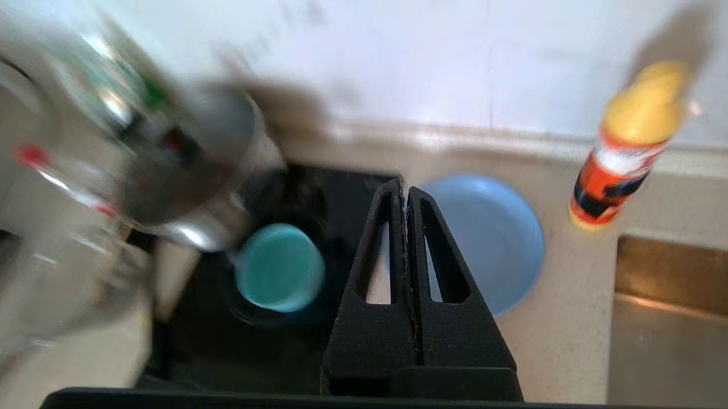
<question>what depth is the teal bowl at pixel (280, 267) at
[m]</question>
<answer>0.537 meters.</answer>
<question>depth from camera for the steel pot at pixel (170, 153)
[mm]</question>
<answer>552 millimeters, roughly.</answer>
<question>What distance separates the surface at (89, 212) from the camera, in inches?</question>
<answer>That's 27.2 inches.</answer>
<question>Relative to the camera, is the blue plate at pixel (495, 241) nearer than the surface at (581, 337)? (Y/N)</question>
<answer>N</answer>
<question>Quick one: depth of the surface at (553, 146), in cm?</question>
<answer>I'd estimate 49.6 centimeters.</answer>
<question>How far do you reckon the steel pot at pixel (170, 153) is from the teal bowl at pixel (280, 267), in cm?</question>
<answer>roughly 24.1 centimeters</answer>
